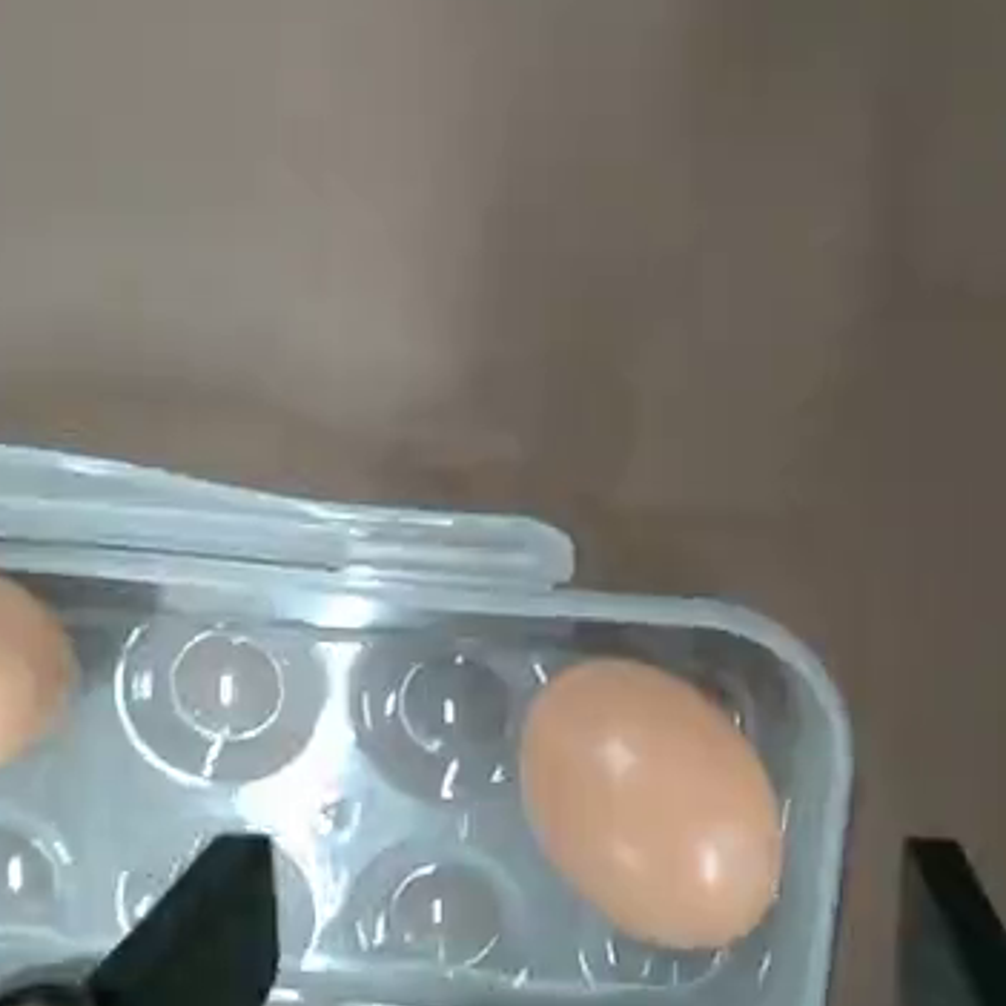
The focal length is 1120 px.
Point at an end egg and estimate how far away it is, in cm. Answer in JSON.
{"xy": [649, 801], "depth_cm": 19.3}
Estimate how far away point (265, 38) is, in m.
0.209
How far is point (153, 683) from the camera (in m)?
0.224
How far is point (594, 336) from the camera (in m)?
0.216
